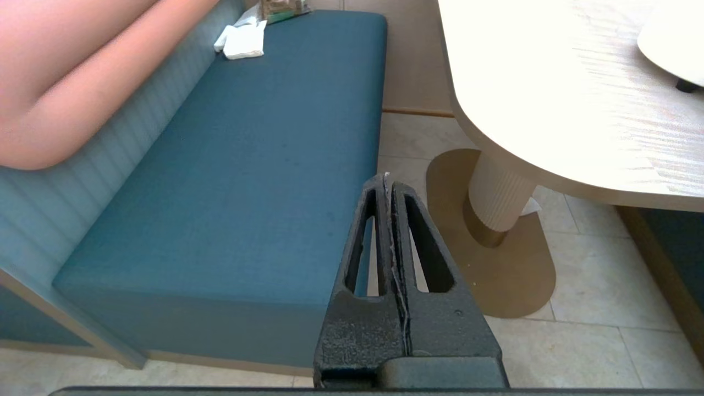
[request] When you look at this picture and think about how far things are from the camera, which would you say is nearer, pixel (x=202, y=34) or pixel (x=49, y=23)?
[reply] pixel (x=49, y=23)
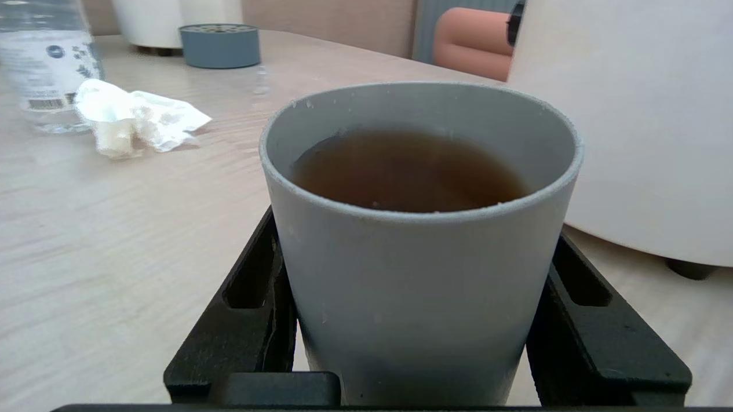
[request] When you look at this picture and think about how far things are from the camera, which would you say is nearer, pixel (x=21, y=306) or pixel (x=126, y=29)?
[reply] pixel (x=21, y=306)
